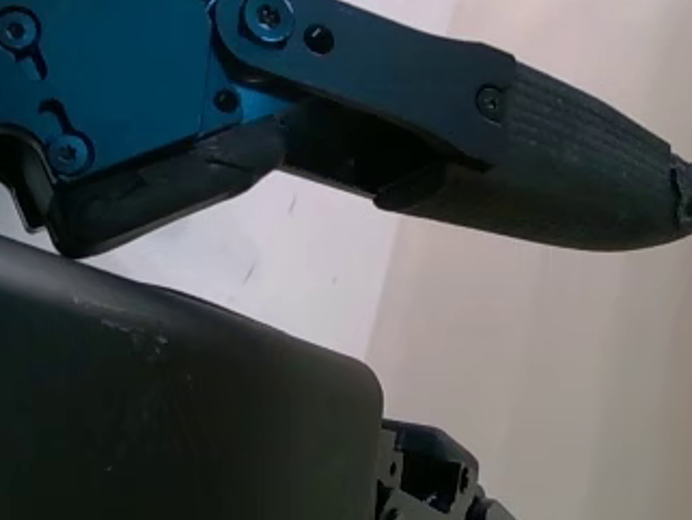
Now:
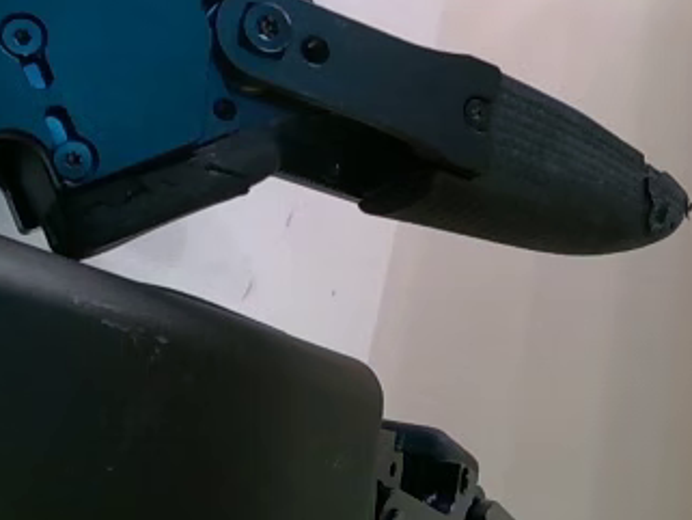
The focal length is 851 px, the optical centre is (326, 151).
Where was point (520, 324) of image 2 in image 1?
[523, 320]
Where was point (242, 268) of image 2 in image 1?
[246, 253]
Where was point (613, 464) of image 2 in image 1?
[611, 462]
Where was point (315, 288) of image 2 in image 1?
[320, 276]
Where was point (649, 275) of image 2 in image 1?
[654, 275]
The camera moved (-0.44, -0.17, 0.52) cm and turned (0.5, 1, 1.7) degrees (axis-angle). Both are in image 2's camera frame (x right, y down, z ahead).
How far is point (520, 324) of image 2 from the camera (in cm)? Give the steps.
Same point in image 1: (523, 320)
Lens distortion: small
Corrected for the turn = (523, 320) rotated by (-0.5, -1, -1.7) degrees = (513, 321)
Parallax in x = 513 - 520 = -7 px, too small to triangulate
Depth by eye ~ 62.8 cm
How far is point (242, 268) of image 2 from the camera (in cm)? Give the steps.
Same point in image 1: (246, 253)
Lens distortion: small
Corrected for the turn = (246, 253) rotated by (-0.5, -1, -1.7) degrees = (234, 263)
Parallax in x = 234 - 242 = -8 px, too small to triangulate
Depth by eye ~ 40.4 cm
